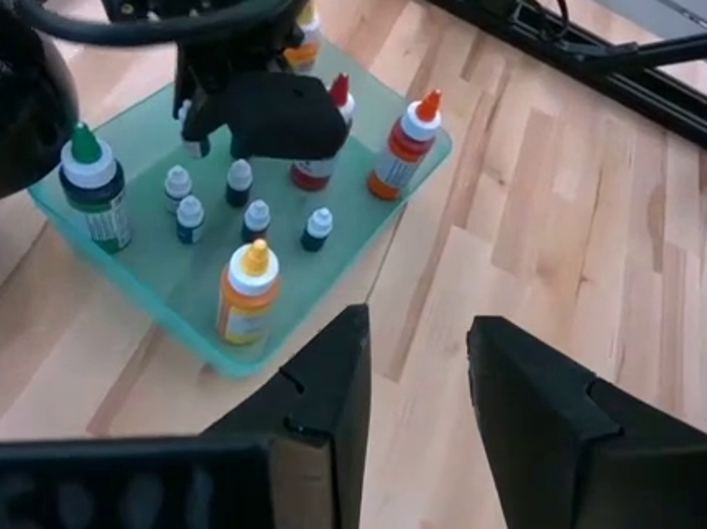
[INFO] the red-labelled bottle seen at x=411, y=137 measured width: 3.2 cm
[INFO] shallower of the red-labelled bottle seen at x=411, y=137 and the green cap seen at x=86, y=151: the green cap
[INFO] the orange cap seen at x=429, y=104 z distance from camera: 38.2 cm
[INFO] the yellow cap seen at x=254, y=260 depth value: 29.0 cm
